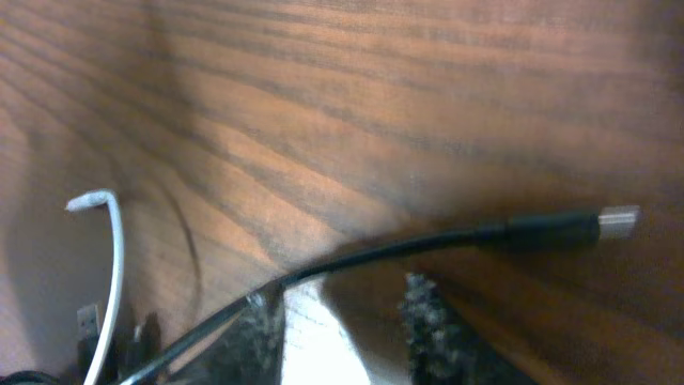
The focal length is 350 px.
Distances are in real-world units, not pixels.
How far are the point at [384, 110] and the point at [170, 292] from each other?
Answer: approx 10.9 centimeters
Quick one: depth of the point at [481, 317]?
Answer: Somewhere near 9.0 centimeters.
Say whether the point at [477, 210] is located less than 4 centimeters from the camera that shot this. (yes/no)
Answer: no
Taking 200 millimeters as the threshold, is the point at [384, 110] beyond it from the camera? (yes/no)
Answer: no
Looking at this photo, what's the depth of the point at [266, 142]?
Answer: Depth: 12.4 centimeters.
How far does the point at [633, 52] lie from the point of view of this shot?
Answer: Around 8.1 centimeters.
